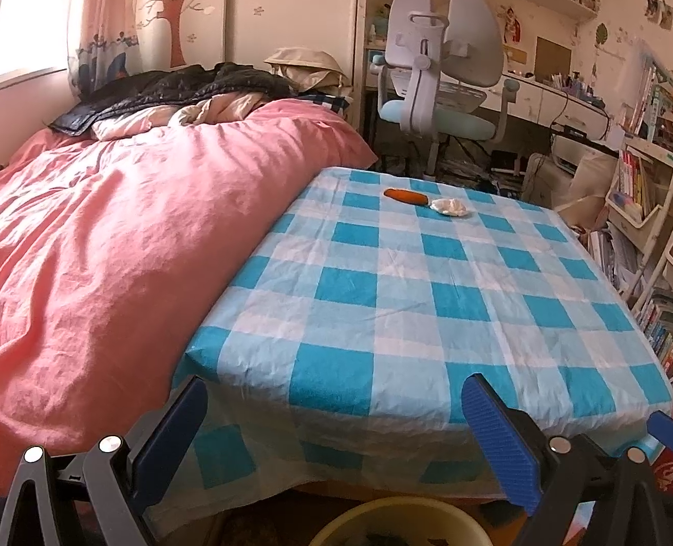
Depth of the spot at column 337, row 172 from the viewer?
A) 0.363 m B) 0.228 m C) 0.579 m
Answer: C) 0.579 m
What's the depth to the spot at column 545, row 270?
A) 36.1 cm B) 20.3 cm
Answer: A) 36.1 cm
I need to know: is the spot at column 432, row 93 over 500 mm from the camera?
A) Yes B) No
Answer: A) Yes
